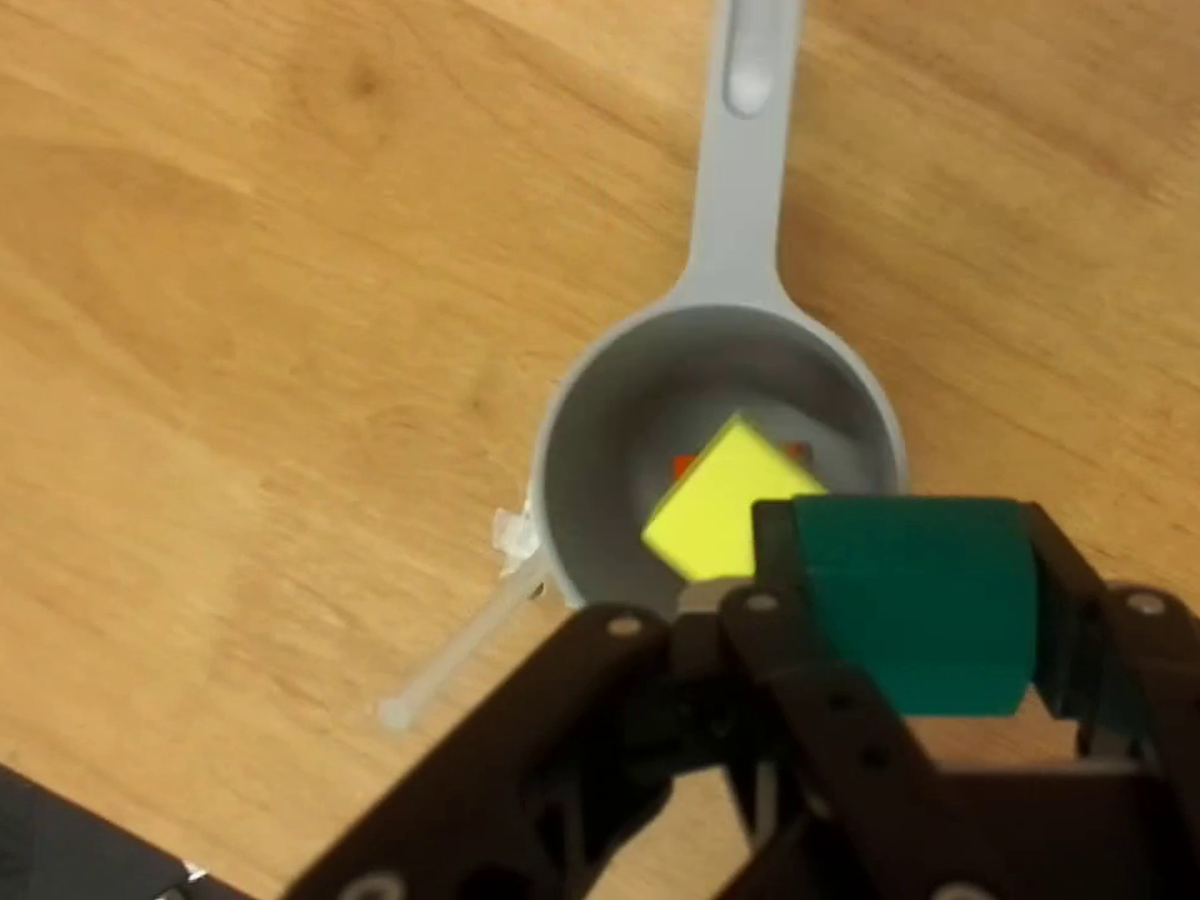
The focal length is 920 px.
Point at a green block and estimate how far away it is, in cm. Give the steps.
Pixel: (916, 560)
Opposite edges: (915, 498), (915, 714)
Span in pixels = 714 - 498 = 216 px
Physical span ≈ 3.5 cm
Distance from the camera = focal length × physical span / span in pixels = 920 × 3.5 / 216 = 14.9 cm
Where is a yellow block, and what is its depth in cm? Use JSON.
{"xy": [744, 473], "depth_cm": 19.1}
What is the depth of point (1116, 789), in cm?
9.4
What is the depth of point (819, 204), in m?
0.25
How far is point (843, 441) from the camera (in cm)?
24.5
